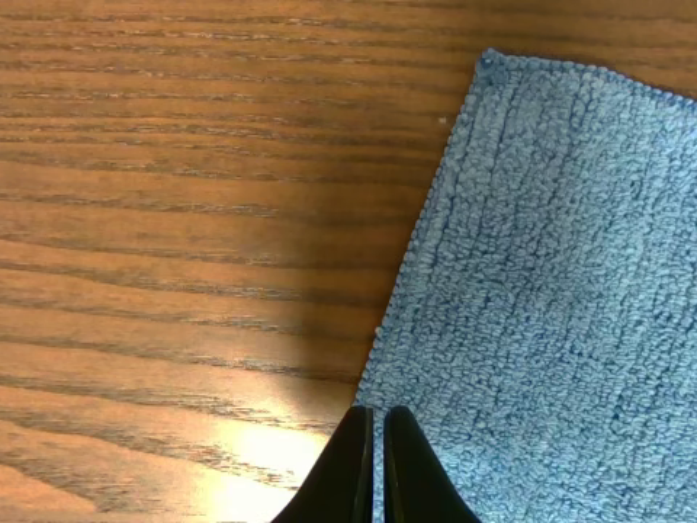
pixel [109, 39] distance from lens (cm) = 13.0
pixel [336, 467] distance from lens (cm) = 6.8
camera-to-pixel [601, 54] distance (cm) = 12.1
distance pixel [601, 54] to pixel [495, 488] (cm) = 12.0
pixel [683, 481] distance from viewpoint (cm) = 12.1
